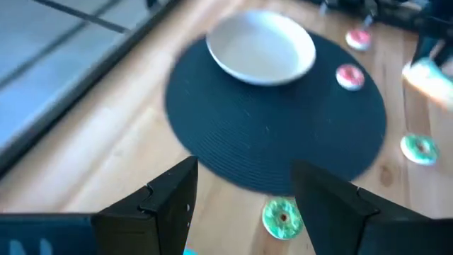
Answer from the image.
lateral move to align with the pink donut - Right by 208 mm.
